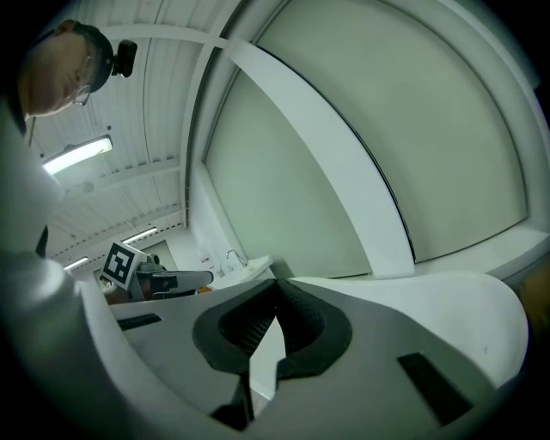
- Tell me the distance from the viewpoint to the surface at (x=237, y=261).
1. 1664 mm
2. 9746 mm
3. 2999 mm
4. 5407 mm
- 1.
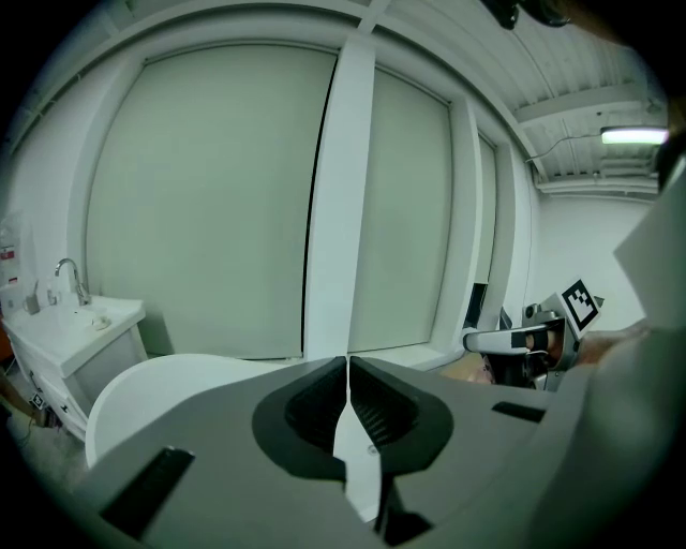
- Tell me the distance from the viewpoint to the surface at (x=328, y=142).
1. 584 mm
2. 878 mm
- 1.
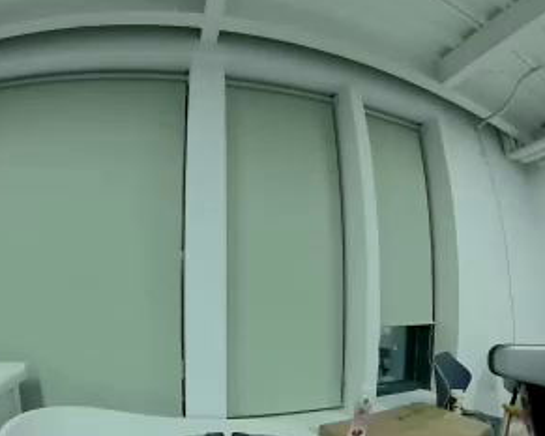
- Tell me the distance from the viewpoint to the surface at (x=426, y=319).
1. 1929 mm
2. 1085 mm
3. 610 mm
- 1.
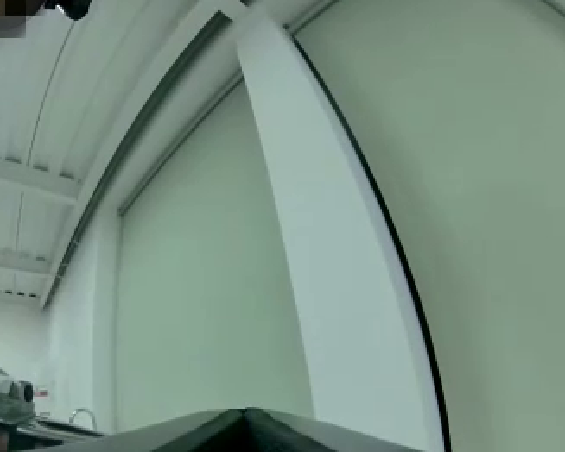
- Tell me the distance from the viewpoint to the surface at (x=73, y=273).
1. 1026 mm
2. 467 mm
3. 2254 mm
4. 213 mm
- 3.
